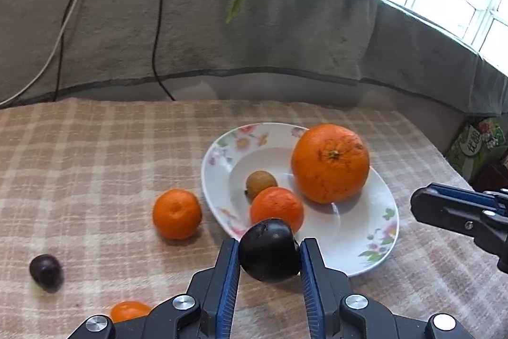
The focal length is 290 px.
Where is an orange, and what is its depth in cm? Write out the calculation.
Location: (176, 212)
Endpoints: (177, 188), (177, 239)
Span in pixels = 239 - 188 = 51 px
Physical span ≈ 3.6 cm
Depth = focal length * physical span / span in pixels = 290 * 3.6 / 51 = 20.5 cm
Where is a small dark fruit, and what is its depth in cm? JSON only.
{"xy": [269, 255], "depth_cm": 10.9}
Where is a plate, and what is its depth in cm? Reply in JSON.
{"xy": [355, 232], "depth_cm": 24.6}
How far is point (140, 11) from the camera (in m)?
0.279
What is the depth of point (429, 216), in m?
0.151
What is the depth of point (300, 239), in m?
0.235
